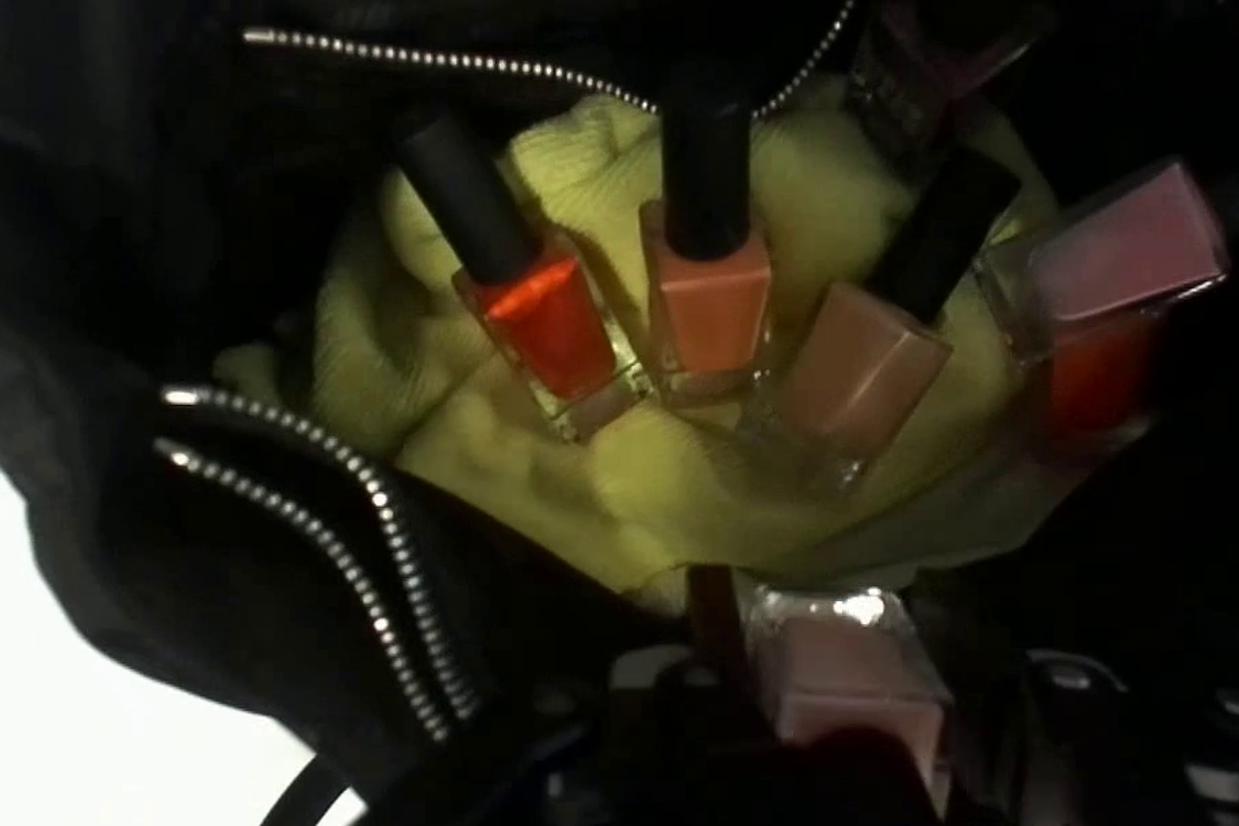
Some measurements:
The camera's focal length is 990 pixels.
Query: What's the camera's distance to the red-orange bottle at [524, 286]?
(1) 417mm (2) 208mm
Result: (2)
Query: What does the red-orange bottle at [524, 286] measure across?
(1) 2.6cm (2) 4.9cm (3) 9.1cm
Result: (1)
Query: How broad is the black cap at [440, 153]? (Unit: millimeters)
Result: 16mm
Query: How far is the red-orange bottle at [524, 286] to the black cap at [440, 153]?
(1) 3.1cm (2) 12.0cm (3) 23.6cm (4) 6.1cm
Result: (1)
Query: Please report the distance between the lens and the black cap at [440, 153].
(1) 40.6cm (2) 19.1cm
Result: (2)
